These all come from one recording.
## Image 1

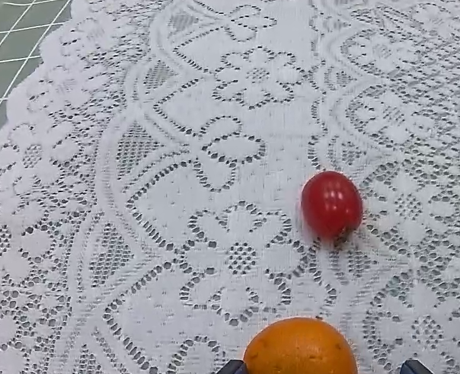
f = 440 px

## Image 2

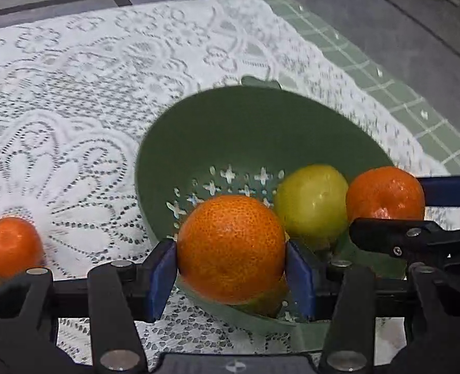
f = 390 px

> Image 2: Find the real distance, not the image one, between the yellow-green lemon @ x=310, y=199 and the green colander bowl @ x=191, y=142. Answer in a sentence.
Taking depth into account, the yellow-green lemon @ x=310, y=199 and the green colander bowl @ x=191, y=142 are 10.3 centimetres apart.
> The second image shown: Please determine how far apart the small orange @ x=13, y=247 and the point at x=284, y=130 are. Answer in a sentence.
Between the small orange @ x=13, y=247 and the point at x=284, y=130, the distance is 23.5 centimetres.
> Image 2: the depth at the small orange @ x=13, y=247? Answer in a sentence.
The small orange @ x=13, y=247 lies at roughly 22.9 centimetres from the camera.
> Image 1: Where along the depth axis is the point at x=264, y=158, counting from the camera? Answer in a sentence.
The distance from the camera to the point at x=264, y=158 is 25.7 centimetres.
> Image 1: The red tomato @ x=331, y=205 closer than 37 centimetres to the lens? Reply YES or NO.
YES
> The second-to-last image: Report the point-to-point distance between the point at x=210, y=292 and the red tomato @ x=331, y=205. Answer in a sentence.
The distance separating the point at x=210, y=292 and the red tomato @ x=331, y=205 is roughly 7.2 centimetres.
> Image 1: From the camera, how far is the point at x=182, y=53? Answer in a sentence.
Measured from the camera, the point at x=182, y=53 is 32.3 centimetres away.
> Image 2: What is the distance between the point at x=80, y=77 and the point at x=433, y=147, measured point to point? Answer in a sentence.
The point at x=80, y=77 and the point at x=433, y=147 sit about 44.5 centimetres from each other.
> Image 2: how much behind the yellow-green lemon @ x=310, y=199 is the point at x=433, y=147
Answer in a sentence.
With the yellow-green lemon @ x=310, y=199 set to zero depth, the point at x=433, y=147 sits at 17.7 centimetres.
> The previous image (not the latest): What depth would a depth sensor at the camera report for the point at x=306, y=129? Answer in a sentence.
In camera coordinates, the point at x=306, y=129 has a depth of 27.0 centimetres.
